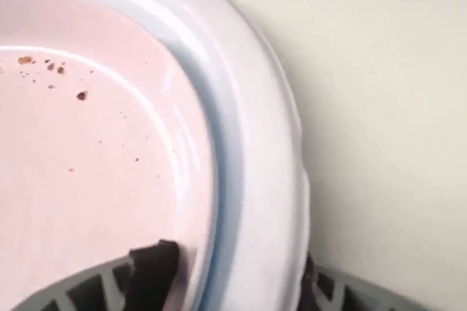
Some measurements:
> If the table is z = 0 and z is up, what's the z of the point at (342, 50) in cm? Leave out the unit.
0.0
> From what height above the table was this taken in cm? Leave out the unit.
11.6
